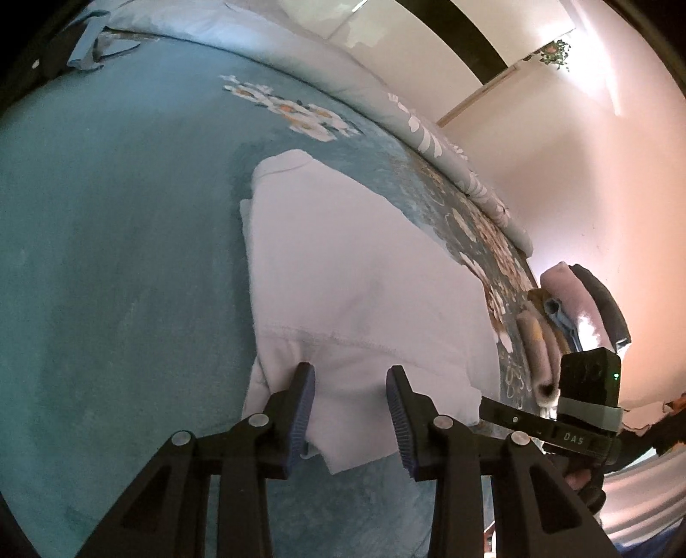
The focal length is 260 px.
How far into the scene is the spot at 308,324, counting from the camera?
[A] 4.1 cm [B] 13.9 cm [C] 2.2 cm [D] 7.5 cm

B

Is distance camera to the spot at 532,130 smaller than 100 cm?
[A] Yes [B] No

B

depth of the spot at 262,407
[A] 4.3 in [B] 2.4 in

A

